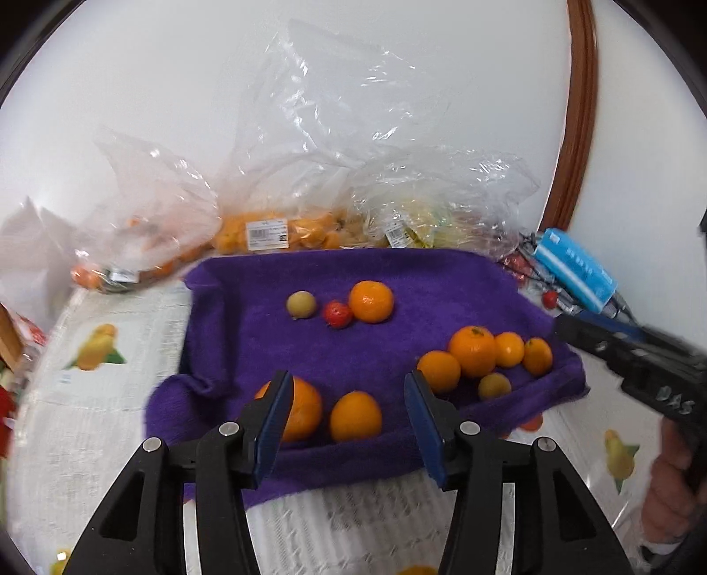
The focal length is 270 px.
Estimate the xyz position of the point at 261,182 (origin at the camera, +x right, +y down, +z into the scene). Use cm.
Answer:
(-9.1, -13.0, 25.1)

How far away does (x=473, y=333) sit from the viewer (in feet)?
0.654

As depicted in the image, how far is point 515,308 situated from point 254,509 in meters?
0.299

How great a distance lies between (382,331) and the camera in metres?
0.245

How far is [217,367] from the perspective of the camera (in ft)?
0.578

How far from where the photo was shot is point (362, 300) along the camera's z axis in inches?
9.41

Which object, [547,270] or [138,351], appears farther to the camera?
[547,270]

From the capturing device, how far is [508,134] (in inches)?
15.65

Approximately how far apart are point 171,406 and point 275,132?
22.3cm

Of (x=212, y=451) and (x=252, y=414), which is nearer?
(x=212, y=451)

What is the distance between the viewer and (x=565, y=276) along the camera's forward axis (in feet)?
1.084

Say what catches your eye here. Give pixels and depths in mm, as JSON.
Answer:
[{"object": "oranges", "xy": [356, 416], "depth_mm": 149}, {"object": "purple towel", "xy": [398, 274], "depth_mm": 310}]

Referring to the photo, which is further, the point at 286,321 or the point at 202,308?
the point at 286,321

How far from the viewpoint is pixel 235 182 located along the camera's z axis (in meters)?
0.202

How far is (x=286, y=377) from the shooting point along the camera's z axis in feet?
0.352

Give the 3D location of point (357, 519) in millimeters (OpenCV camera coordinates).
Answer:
(5, 126, 126)

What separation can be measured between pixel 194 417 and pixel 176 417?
0.012 metres

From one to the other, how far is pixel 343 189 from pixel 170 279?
23.7 centimetres
